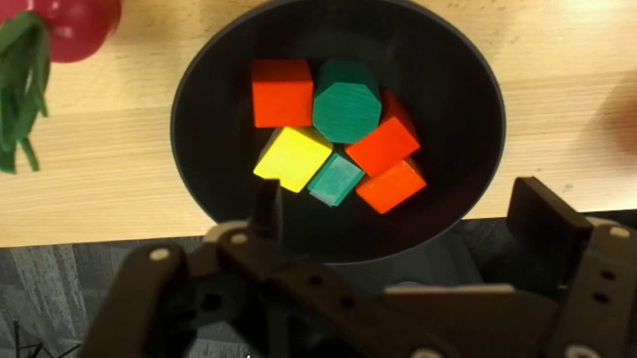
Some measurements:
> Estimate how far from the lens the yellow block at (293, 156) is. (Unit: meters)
about 0.247m
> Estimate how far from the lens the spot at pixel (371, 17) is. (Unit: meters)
about 0.216m
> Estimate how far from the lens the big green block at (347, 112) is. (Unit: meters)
about 0.223m
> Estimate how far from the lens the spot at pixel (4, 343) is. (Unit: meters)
about 2.253m
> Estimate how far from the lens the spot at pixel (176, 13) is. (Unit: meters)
about 0.235m
